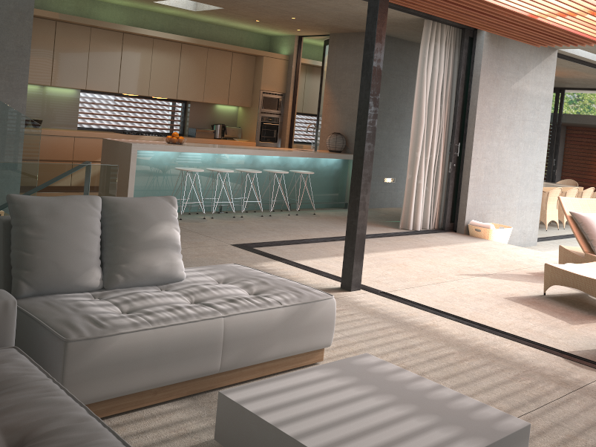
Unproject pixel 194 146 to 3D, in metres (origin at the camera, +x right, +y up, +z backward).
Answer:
(-1.37, 1.02, -8.67)

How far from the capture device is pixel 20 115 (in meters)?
5.86

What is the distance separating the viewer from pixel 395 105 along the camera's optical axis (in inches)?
441

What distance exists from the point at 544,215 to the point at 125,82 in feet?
26.7

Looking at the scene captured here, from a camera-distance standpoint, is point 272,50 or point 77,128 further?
point 272,50

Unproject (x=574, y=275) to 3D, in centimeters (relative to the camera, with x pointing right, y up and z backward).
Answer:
(245, -45, -580)

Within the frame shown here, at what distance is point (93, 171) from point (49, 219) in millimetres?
888

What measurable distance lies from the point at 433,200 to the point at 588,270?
11.4 ft

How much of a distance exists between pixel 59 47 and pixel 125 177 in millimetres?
2726

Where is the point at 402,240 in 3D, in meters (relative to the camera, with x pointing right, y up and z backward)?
(1.33, -0.22, -8.37)

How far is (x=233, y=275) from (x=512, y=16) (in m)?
4.88

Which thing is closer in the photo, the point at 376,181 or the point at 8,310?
the point at 8,310

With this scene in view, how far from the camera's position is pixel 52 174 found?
4.00 meters

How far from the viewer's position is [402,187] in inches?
461

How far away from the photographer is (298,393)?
283cm

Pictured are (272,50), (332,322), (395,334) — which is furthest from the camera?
(272,50)

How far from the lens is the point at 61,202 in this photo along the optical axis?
3.41 meters

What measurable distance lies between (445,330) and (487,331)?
318 millimetres

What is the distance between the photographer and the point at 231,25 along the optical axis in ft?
37.6

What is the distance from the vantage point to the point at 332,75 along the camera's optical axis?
11209 millimetres

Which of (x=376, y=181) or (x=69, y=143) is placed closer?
(x=69, y=143)

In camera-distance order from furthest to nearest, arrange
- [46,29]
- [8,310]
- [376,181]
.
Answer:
[376,181] → [46,29] → [8,310]

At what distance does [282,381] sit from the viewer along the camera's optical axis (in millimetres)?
2941
